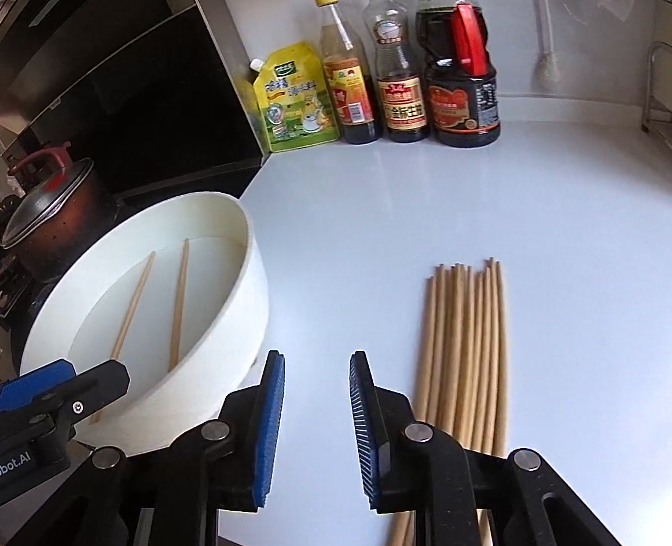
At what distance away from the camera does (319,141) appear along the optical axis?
556 mm

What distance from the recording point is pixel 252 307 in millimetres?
260

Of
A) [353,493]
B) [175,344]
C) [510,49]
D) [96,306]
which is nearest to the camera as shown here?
[353,493]

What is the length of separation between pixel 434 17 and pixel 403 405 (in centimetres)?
43.8

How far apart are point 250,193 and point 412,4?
36.6cm

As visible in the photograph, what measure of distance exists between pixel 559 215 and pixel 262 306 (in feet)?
1.007

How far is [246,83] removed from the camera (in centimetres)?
50.9

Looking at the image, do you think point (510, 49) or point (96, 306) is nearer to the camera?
point (96, 306)

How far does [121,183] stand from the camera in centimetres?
67.8

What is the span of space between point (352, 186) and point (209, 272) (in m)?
0.208

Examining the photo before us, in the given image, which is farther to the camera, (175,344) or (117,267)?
(117,267)

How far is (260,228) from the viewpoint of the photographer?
42.9cm

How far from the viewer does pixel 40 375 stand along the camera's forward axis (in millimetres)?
148

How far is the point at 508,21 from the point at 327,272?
1.479 ft

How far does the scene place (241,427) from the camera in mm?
79

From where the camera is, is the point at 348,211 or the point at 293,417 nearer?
the point at 293,417

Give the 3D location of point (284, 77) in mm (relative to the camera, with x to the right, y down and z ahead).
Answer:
(-80, -322, 519)

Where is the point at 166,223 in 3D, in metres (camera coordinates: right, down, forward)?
(-0.204, -0.061, 0.393)

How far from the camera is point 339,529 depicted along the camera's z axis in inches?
7.05

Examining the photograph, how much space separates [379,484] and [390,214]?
33.8 centimetres

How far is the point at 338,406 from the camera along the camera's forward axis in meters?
0.243

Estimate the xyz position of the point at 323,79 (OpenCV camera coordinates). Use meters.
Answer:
(-0.016, -0.305, 0.502)

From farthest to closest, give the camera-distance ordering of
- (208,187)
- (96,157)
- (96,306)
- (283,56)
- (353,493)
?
(96,157) > (208,187) > (283,56) > (96,306) > (353,493)
